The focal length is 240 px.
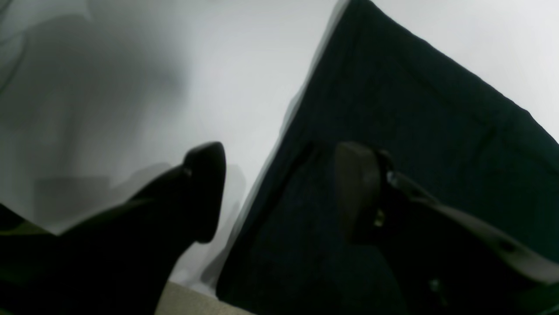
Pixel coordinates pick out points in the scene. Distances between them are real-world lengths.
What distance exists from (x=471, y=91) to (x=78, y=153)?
1.293 feet

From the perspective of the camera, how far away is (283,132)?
231mm

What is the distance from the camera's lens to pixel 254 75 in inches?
8.96

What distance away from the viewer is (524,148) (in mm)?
266

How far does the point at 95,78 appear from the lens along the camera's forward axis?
204mm

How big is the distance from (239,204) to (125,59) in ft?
0.538

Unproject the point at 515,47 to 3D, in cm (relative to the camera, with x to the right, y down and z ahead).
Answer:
(26.9, -13.1, 27.1)

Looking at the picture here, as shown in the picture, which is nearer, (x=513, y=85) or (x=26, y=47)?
(x=26, y=47)

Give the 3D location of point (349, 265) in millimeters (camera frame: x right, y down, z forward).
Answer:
(64, 104, 234)

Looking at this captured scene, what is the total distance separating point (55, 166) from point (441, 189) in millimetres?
366

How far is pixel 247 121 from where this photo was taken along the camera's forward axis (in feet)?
0.741

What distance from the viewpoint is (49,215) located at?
0.650 ft

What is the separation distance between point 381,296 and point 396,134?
0.164 m

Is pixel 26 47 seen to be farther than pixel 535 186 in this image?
No

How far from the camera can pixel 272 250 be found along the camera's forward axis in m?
0.225

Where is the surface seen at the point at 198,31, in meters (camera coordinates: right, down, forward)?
(-0.080, -0.119, 0.219)

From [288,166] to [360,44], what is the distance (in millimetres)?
146

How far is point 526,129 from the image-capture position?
0.876ft

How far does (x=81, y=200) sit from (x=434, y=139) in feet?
1.129

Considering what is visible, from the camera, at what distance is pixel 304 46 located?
0.236 meters
